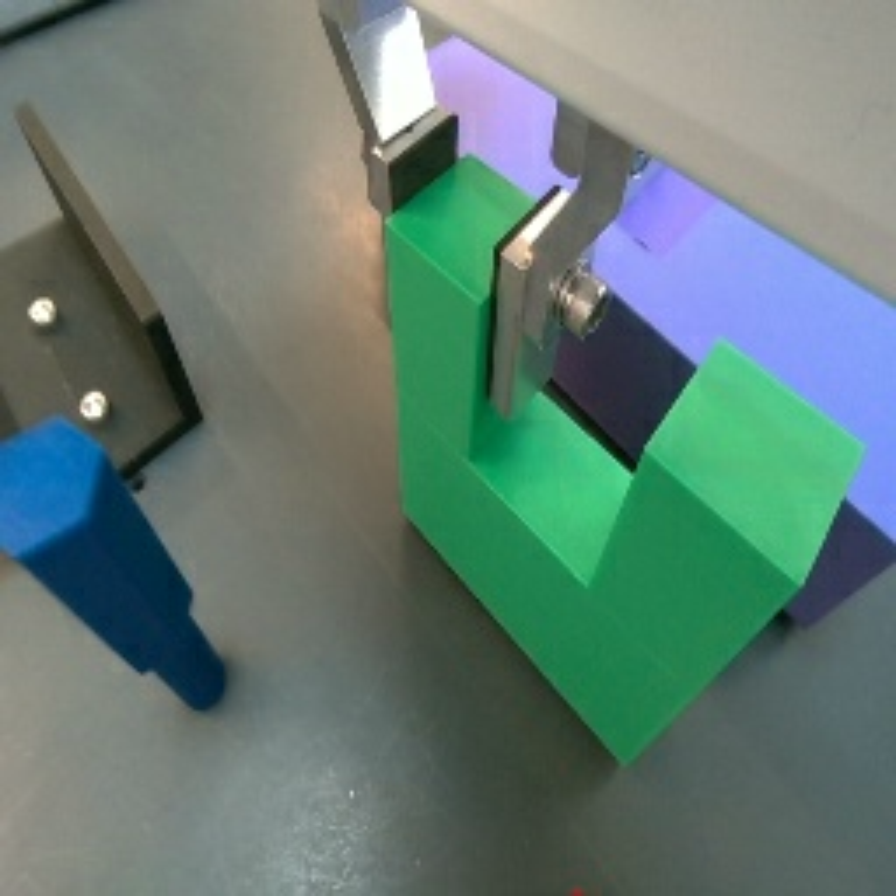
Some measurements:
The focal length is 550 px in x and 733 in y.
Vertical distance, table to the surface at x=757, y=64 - 157 millimeters
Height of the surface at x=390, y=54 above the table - 120 millimeters
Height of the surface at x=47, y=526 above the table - 99 millimeters
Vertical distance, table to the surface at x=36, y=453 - 99 millimeters
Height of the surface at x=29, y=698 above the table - 0 millimeters
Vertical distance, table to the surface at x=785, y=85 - 157 millimeters
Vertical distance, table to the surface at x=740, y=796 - 0 millimeters
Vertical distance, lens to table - 188 millimeters
